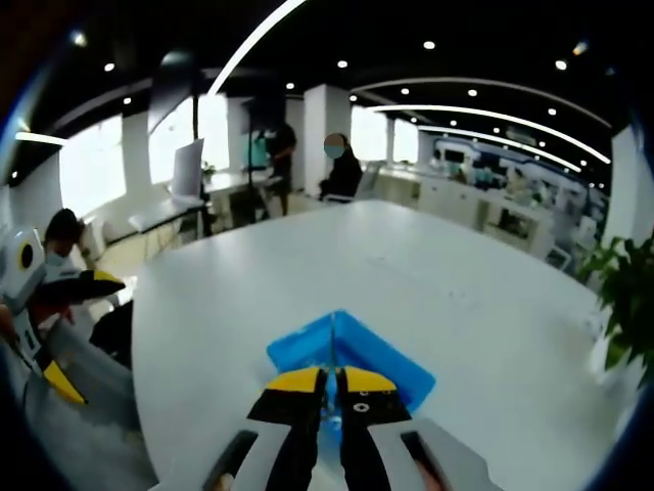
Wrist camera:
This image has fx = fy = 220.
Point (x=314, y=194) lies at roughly 409.9 centimetres from the camera.
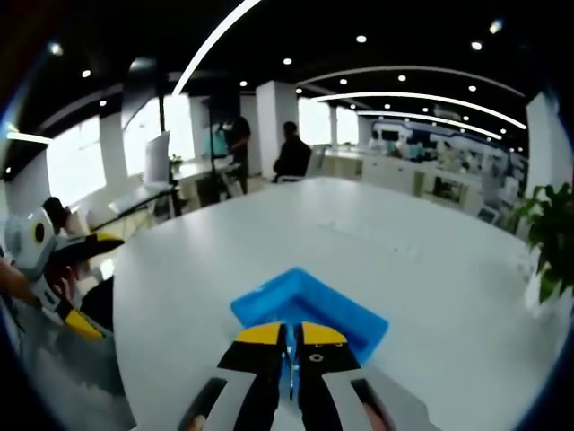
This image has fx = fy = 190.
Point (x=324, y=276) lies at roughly 35.4 centimetres from the camera.
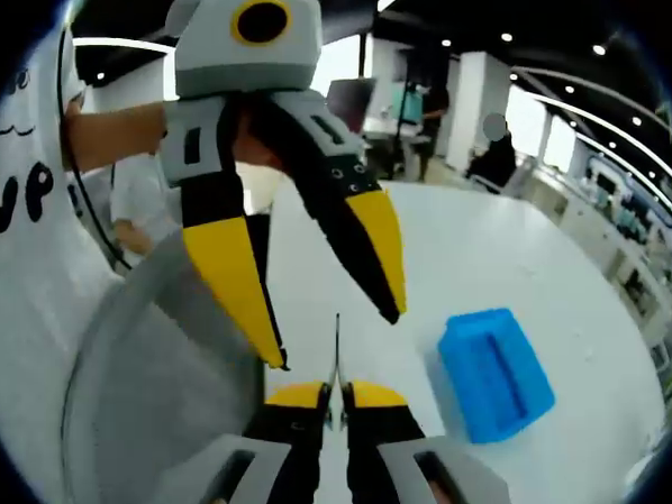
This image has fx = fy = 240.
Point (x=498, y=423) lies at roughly 18.6 centimetres from the camera.
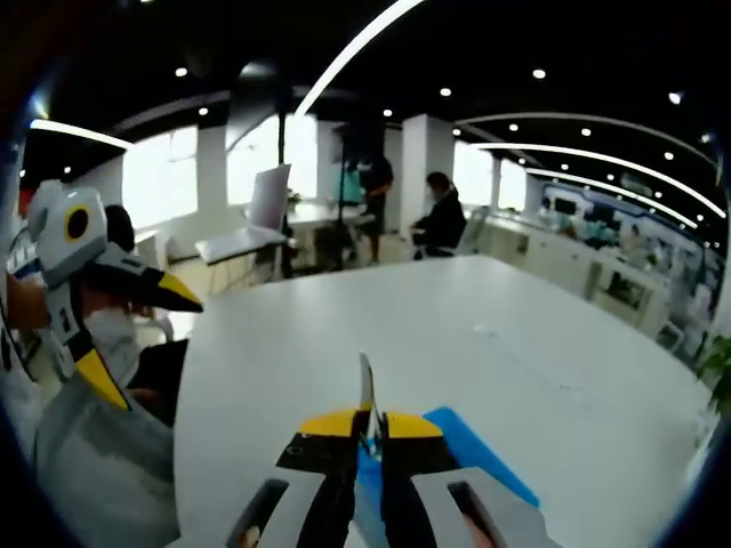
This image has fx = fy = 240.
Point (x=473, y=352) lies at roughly 42.2 centimetres from the camera.
